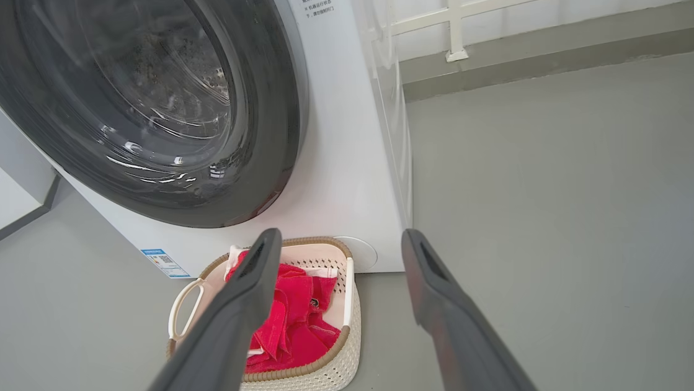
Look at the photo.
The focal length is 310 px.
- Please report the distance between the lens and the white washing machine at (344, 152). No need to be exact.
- 42 cm
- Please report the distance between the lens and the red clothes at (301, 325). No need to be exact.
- 48 cm
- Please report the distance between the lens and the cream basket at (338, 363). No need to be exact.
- 39 cm
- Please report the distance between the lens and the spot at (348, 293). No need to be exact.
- 41 cm
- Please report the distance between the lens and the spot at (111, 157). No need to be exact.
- 48 cm
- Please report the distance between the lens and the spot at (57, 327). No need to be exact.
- 75 cm
